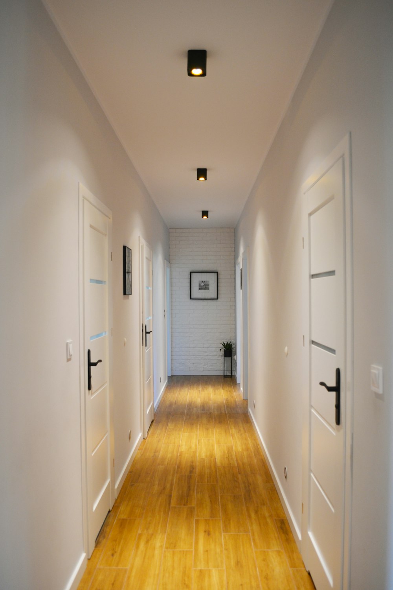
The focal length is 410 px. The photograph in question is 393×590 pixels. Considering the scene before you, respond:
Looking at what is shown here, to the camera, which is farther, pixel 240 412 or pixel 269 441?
pixel 240 412

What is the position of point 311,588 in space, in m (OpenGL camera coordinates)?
(0.56, -1.44, -2.03)

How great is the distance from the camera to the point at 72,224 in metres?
2.04

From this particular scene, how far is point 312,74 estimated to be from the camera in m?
2.06

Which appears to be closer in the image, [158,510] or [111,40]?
[111,40]

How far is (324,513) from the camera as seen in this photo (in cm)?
185

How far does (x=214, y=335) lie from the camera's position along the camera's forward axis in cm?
788

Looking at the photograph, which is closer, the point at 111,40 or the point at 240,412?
the point at 111,40

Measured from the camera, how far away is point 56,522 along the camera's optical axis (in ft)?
5.83

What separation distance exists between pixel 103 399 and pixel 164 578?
1.05m

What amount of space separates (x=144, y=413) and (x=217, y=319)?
12.5 feet

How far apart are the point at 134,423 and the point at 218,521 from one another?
4.55ft

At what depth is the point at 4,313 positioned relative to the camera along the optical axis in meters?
1.32

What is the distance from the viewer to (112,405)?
2.92 m

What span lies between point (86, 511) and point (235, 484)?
141cm

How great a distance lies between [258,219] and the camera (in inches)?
169

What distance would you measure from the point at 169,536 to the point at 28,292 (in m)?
1.86

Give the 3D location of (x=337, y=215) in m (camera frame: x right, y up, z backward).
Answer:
(0.55, 0.31, -1.60)

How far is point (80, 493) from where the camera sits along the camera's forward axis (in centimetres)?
213

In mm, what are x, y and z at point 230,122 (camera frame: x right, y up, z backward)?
(246, 1266, -3025)

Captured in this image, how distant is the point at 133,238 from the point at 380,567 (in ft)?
10.6

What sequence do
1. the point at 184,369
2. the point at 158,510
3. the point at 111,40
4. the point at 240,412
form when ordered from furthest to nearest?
the point at 184,369 → the point at 240,412 → the point at 158,510 → the point at 111,40

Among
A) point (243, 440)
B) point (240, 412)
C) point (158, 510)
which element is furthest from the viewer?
point (240, 412)
